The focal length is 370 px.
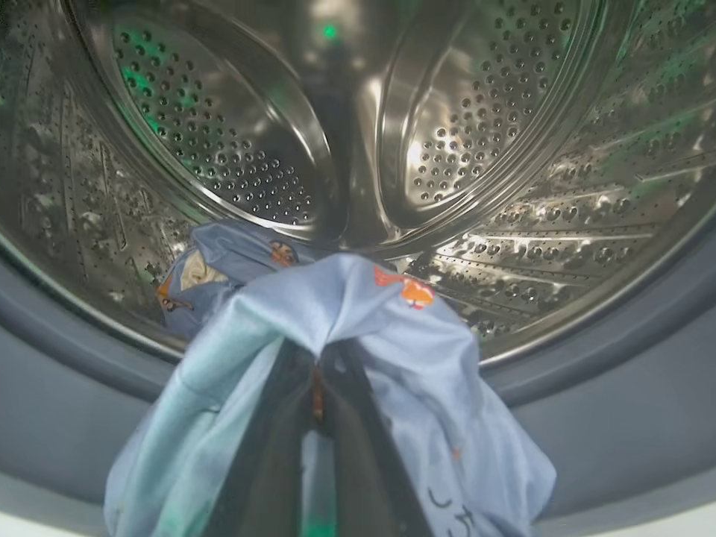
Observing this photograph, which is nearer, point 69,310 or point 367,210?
point 69,310

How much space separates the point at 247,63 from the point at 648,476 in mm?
417

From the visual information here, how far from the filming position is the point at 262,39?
1.093 feet

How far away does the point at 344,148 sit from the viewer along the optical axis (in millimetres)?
402

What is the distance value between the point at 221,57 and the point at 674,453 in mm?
435

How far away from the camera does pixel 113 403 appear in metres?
0.149

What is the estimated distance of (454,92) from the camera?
15.25 inches

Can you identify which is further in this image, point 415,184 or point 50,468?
point 415,184

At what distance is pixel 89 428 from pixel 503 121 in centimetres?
44.8

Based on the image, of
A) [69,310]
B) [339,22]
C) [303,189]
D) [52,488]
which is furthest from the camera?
[303,189]

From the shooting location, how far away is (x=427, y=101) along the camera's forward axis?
38.4 centimetres

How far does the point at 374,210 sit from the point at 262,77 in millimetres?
197

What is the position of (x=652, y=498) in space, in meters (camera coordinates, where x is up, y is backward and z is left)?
(-0.077, -0.125, -0.098)

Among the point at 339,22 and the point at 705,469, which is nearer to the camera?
the point at 705,469

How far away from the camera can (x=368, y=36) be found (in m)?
0.327

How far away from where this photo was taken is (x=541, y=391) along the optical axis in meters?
0.176

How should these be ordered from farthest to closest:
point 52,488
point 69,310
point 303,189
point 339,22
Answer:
point 303,189
point 339,22
point 69,310
point 52,488

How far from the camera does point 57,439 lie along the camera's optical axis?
121 millimetres

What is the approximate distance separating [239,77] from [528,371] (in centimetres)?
37.2

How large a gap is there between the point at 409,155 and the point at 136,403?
36.6 cm

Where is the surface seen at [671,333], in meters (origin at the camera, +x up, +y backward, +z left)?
(-0.025, -0.147, -0.121)

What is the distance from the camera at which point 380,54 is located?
0.337 metres

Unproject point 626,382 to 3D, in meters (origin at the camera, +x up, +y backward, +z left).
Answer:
(-0.046, -0.152, -0.107)
